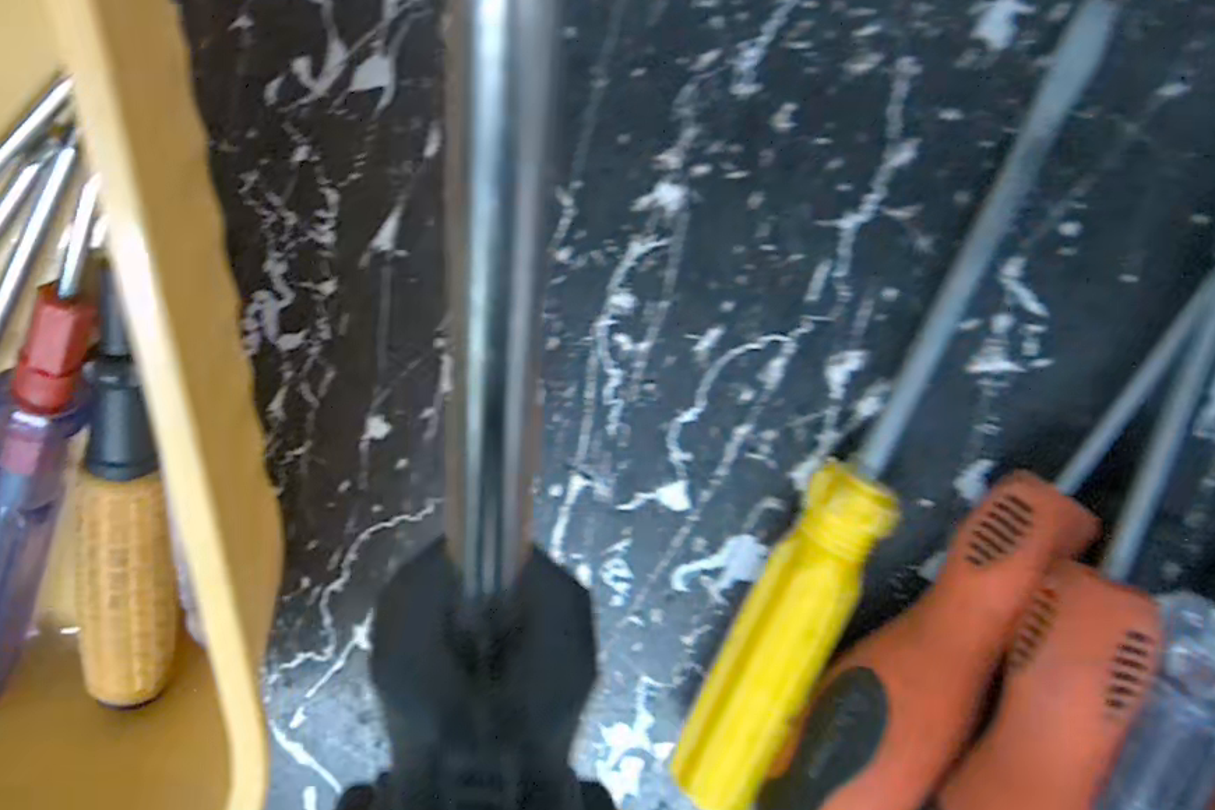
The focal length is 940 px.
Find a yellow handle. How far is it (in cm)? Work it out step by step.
Location: (788, 629)
Edge pixels: (696, 803), (865, 478)
Apparent size = √((865 - 696)² + (803 - 478)²) = 366 px
Real size ≈ 6.8 cm
Depth = focal length · real size / apparent size = 940 · 6.8 / 366 = 17.5 cm
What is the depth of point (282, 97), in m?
0.216
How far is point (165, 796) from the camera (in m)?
0.190
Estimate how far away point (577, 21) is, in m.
0.198
